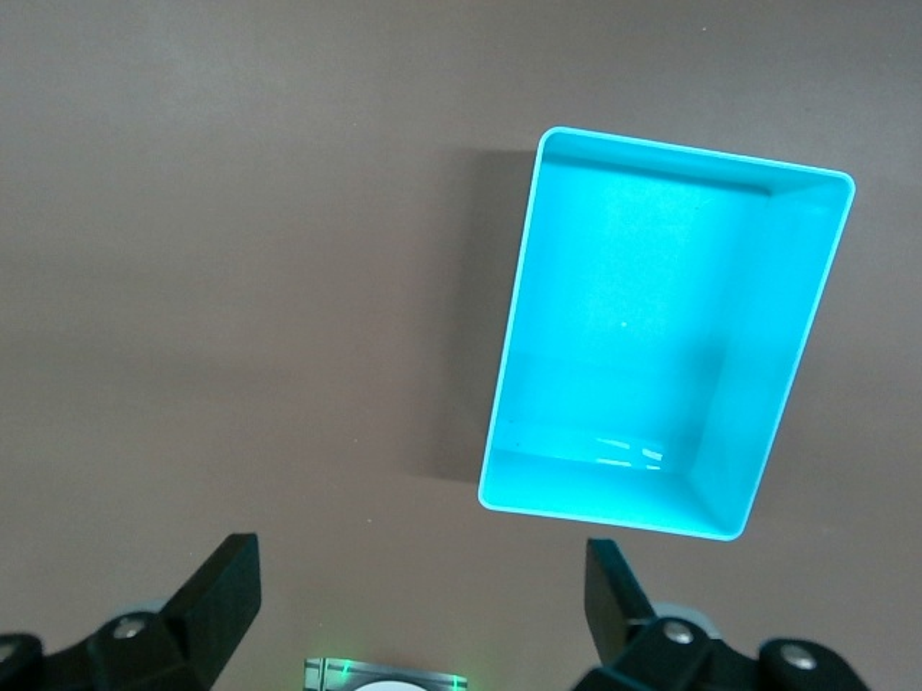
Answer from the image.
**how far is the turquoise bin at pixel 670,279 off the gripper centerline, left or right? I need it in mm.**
right by 213 mm

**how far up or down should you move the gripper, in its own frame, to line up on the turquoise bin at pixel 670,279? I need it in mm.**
up by 81 mm

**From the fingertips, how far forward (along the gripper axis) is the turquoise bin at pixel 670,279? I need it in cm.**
approximately 38.1 cm

